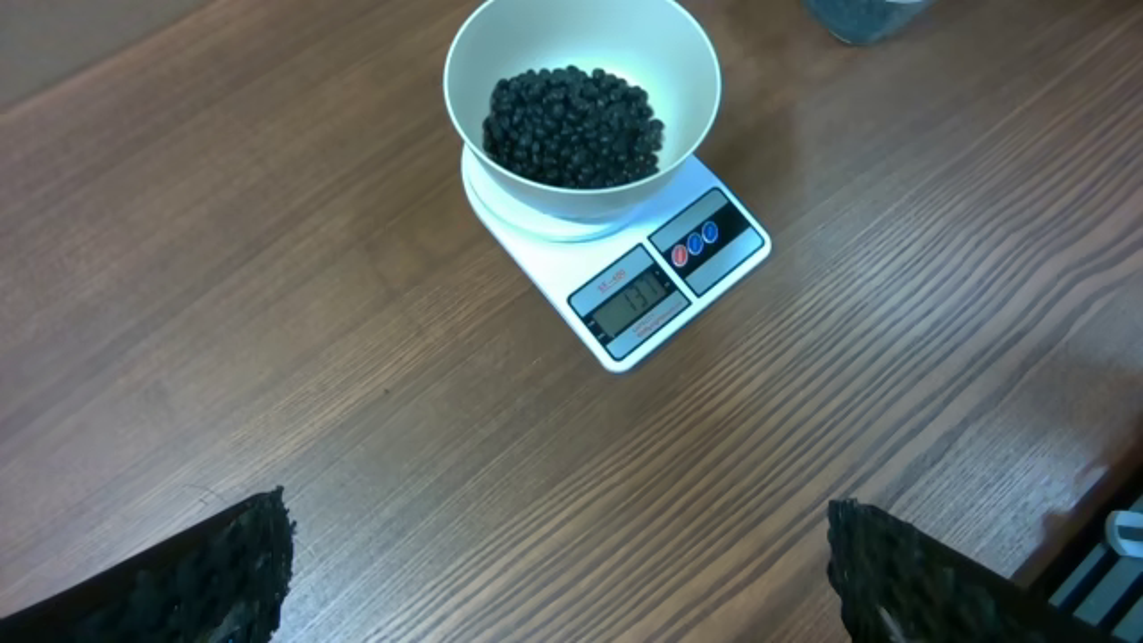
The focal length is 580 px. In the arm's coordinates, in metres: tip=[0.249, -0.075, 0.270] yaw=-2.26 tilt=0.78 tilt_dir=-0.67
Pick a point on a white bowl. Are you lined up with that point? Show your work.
White bowl: at (640, 38)
Spot straight below the gripper: (579, 521)
Offset right in the picture ≈ 0.042 m
Offset up in the picture ≈ 0.314 m
Picture right, in the arm's axes = (cos(yaw), sin(yaw)) = (cos(-2.26), sin(-2.26)) = (-0.636, -0.772)
Picture up, in the arm's axes = (-sin(yaw), cos(yaw)) = (0.772, -0.636)
Move = offset right * picture right + offset up * picture up = 0.042 * (-0.636, -0.772) + 0.314 * (0.772, -0.636) = (0.216, -0.232) m
Target = tip + move = (0.249, -0.075) + (0.216, -0.232) = (0.465, -0.307) m
Distance to move = sqrt(0.216^2 + (-0.232)^2) = 0.317 m
Lined up (within 0.02 m)? 0.317 >= 0.02, so no
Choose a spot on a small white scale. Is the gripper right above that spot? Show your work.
Small white scale: at (633, 274)
Spot straight below the gripper: (579, 521)
Offset right in the picture ≈ 0.037 m
Offset up in the picture ≈ 0.160 m
Picture right, in the arm's axes = (cos(yaw), sin(yaw)) = (cos(-2.26), sin(-2.26)) = (-0.636, -0.772)
Picture up, in the arm's axes = (-sin(yaw), cos(yaw)) = (0.772, -0.636)
Move = offset right * picture right + offset up * picture up = 0.037 * (-0.636, -0.772) + 0.160 * (0.772, -0.636) = (0.100, -0.130) m
Target = tip + move = (0.249, -0.075) + (0.100, -0.130) = (0.349, -0.205) m
Distance to move = sqrt(0.100^2 + (-0.130)^2) = 0.164 m
Lined up (within 0.02 m)? 0.164 >= 0.02, so no
